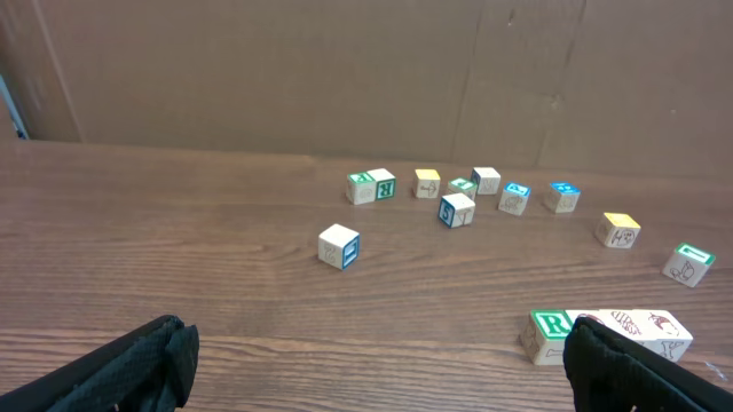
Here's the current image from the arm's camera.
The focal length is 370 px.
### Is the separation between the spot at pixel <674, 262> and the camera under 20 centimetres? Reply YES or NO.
NO

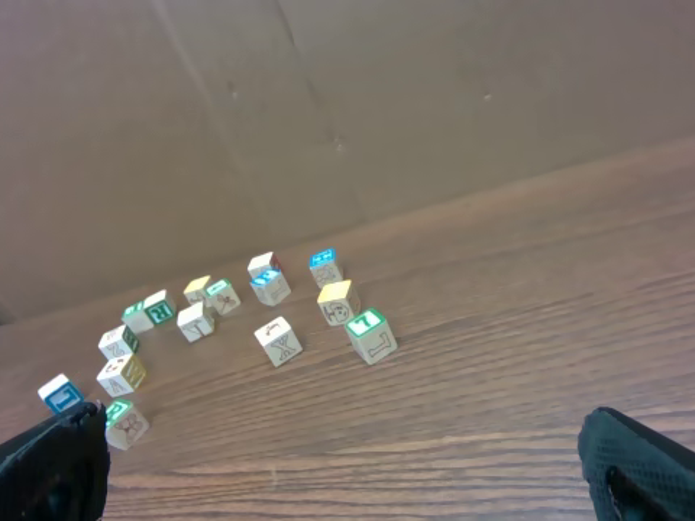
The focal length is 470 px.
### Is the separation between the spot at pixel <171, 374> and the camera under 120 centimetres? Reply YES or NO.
YES

